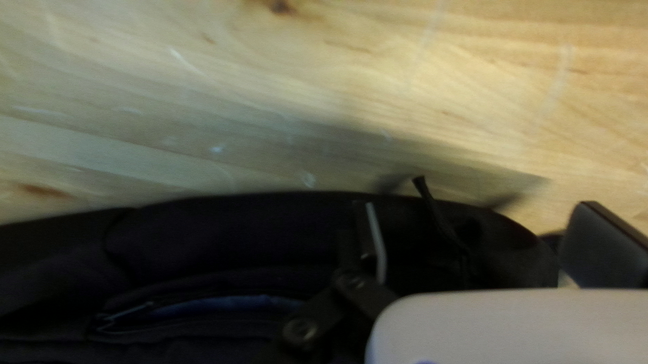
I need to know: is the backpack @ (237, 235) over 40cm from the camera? No
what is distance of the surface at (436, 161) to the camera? 15.1cm
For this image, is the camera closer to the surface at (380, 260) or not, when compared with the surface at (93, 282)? Yes
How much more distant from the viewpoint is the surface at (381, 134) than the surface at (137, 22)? 3.1cm
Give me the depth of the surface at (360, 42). 10.8cm
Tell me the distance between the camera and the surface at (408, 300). 8.0cm
